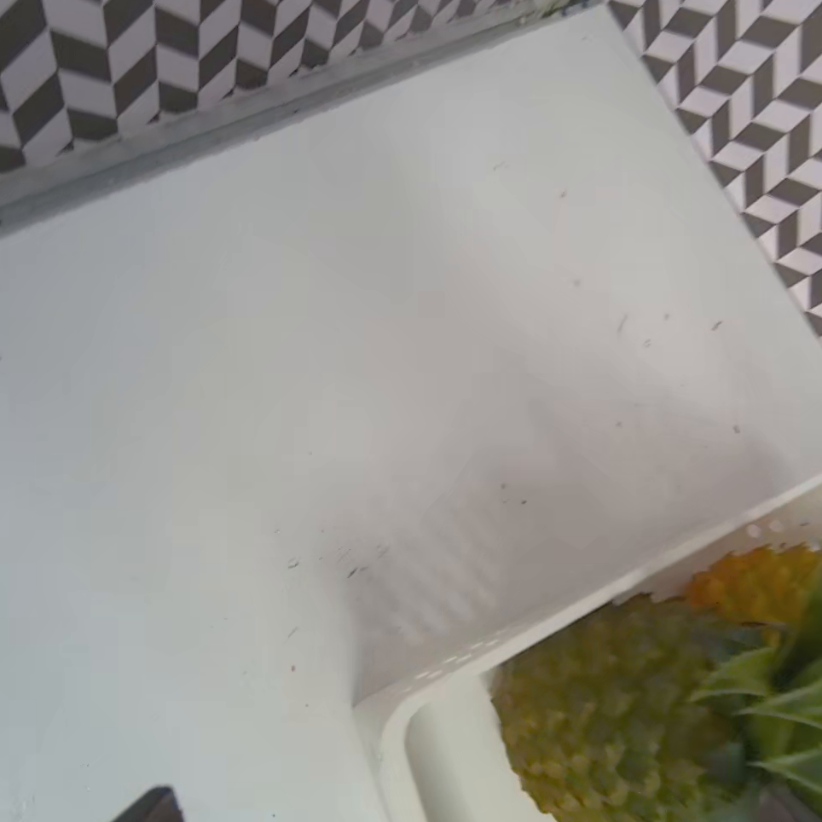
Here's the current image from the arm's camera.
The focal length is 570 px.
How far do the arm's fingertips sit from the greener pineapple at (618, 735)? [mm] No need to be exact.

152 mm

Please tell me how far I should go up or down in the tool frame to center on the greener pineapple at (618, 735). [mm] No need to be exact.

down: 96 mm

